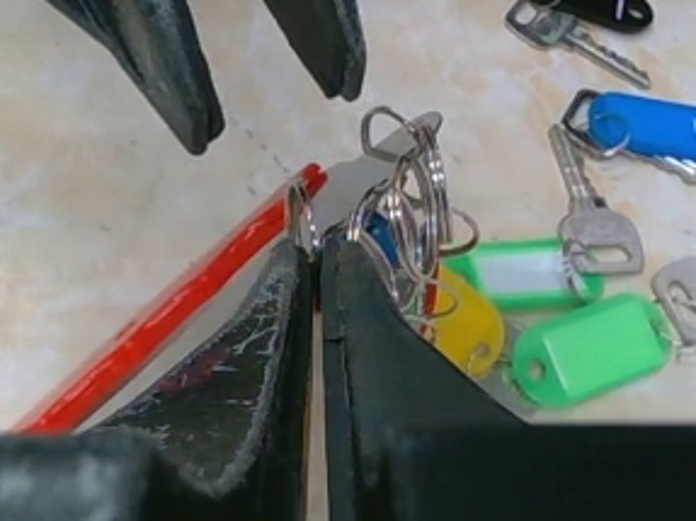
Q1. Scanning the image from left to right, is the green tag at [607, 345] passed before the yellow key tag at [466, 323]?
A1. no

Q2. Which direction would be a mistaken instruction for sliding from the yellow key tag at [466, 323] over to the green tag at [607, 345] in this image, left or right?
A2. left

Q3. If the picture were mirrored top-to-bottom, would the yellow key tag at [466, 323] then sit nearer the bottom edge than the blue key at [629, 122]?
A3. no

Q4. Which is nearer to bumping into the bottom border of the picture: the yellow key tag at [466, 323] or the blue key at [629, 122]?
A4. the yellow key tag

